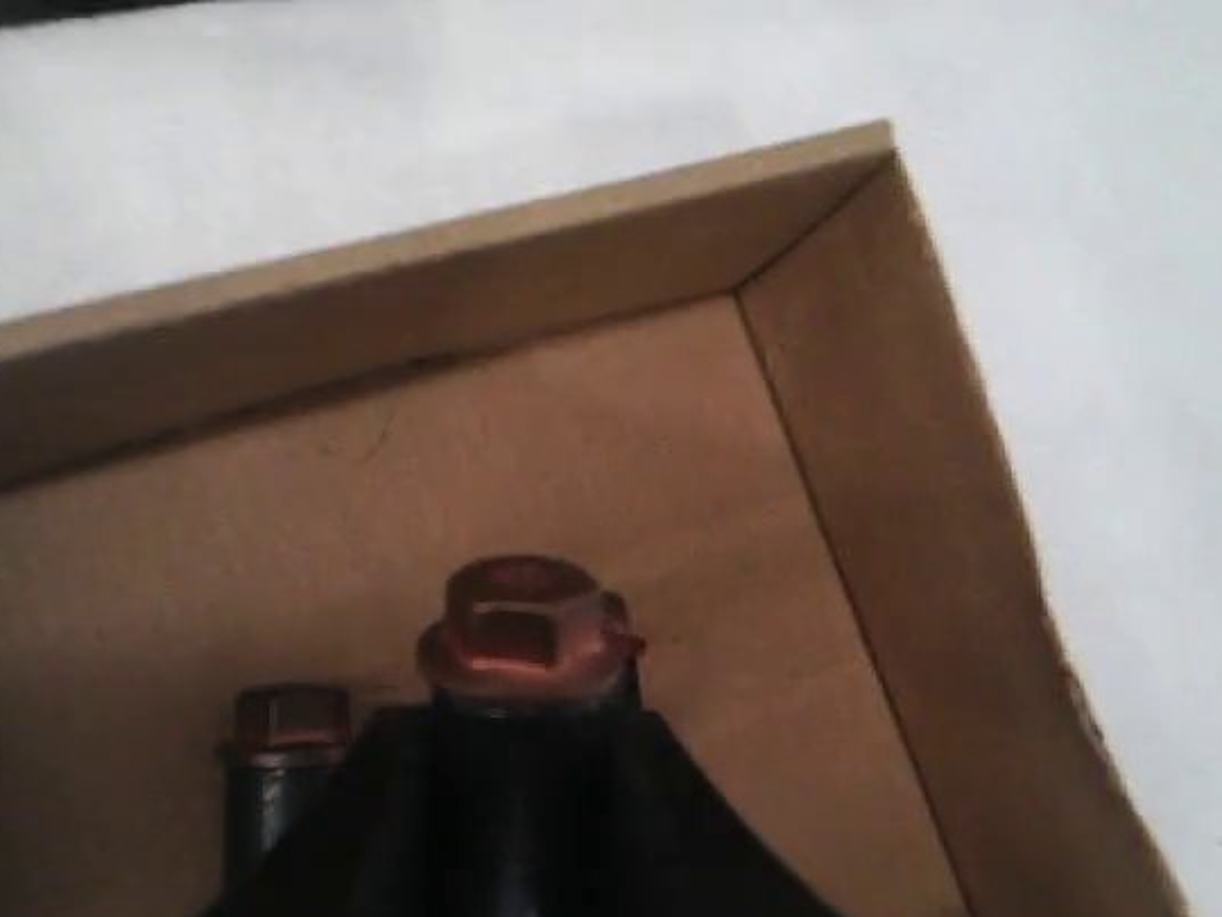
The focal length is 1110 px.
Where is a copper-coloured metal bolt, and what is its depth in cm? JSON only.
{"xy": [532, 632], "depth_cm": 10.0}
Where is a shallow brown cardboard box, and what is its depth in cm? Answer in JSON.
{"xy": [93, 519], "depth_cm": 17.0}
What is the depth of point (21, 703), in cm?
16.1
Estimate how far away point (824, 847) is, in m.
0.193
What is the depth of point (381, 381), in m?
0.188
